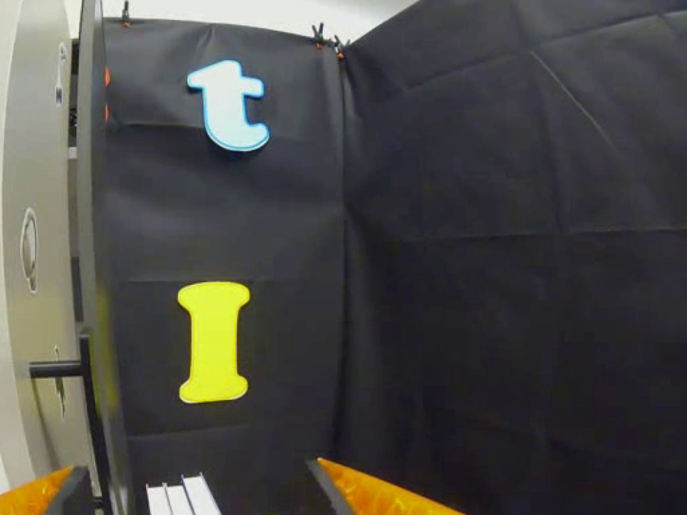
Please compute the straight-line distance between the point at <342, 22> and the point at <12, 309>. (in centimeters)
142.6 centimeters

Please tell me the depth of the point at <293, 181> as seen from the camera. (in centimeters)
103.7 centimeters

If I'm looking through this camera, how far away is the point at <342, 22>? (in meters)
1.236 meters

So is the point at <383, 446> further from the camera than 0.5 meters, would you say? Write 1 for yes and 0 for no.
1

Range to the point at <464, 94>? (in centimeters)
81.3 centimeters

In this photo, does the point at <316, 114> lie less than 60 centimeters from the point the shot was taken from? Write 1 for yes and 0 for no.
0

